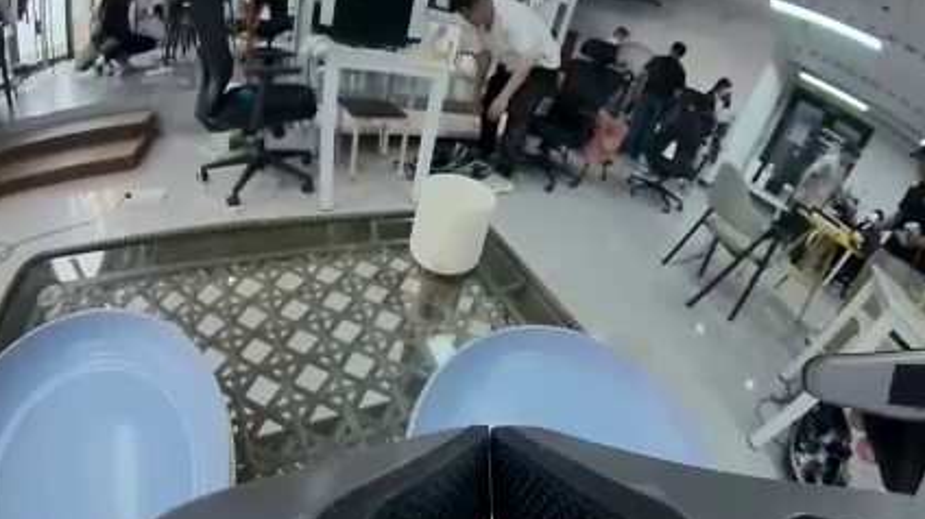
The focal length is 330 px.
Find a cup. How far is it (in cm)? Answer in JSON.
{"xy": [454, 221], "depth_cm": 33.8}
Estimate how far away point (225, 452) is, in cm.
14.3
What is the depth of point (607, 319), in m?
1.469
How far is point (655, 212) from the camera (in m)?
2.797
